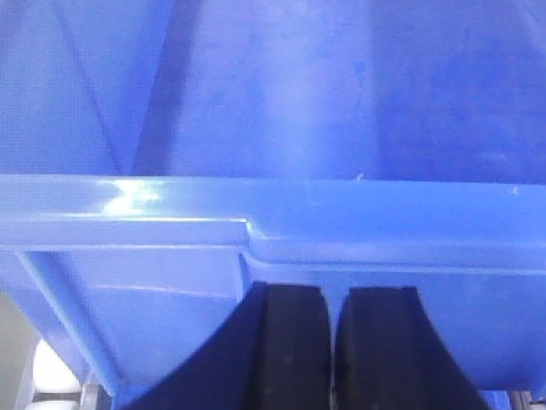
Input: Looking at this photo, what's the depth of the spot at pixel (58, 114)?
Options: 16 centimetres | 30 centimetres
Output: 30 centimetres
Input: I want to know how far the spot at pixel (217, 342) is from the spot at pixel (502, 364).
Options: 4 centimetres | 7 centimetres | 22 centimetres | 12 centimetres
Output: 22 centimetres
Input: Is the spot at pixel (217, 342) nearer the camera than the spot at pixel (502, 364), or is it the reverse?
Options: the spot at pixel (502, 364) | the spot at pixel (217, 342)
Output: the spot at pixel (217, 342)
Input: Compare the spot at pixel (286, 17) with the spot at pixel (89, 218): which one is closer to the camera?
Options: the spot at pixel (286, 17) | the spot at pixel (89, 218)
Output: the spot at pixel (89, 218)
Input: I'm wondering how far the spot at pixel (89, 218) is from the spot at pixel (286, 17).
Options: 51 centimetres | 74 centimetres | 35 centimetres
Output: 35 centimetres
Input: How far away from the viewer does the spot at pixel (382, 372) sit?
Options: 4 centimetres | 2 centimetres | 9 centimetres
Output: 9 centimetres
